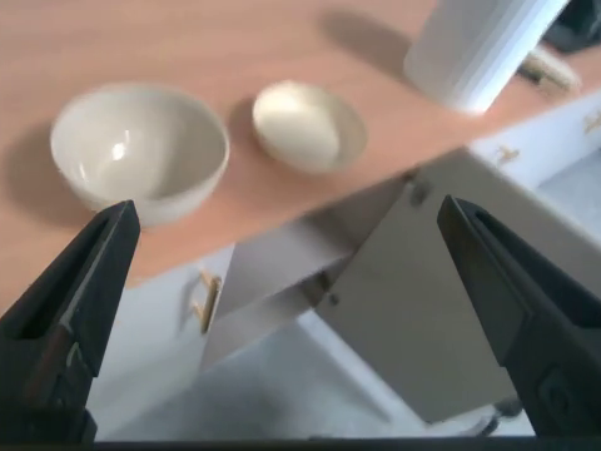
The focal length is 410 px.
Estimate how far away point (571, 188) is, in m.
1.82
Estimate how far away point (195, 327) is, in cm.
61.3
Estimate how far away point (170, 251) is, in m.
0.37
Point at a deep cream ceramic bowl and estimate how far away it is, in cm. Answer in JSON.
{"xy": [138, 137], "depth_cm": 40.1}
